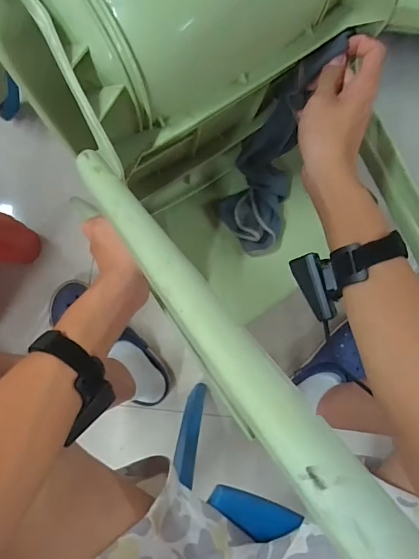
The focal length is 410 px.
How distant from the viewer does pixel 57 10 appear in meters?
0.304

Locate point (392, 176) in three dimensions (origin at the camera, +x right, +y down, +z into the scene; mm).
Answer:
(245, -137, 552)

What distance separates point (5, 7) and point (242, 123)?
11.02 inches

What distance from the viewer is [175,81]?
0.419 metres

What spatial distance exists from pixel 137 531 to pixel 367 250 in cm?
34.4

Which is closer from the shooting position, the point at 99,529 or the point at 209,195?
the point at 99,529

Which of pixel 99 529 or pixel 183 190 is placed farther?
pixel 183 190

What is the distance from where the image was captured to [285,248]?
57.2 cm

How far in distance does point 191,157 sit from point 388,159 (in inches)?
10.35

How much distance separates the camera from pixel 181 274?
22.9 cm

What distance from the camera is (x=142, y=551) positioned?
39.1 centimetres

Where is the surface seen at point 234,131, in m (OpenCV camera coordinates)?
(0.032, -0.186, 0.519)

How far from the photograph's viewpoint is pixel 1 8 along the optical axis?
31.9 cm

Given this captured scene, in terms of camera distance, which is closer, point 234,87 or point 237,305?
point 234,87

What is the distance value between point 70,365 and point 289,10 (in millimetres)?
392

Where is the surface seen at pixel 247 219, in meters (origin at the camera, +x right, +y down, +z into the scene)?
(0.052, -0.081, 0.560)

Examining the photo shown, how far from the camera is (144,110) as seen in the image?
34.8cm

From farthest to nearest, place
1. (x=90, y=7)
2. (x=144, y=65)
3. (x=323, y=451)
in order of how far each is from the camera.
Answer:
1. (x=144, y=65)
2. (x=90, y=7)
3. (x=323, y=451)

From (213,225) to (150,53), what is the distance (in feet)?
0.781

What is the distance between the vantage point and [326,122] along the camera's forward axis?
39.4 centimetres

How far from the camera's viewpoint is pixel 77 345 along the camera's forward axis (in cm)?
36.4

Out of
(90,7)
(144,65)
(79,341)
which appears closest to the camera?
(90,7)

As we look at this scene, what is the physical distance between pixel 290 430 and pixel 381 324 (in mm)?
223
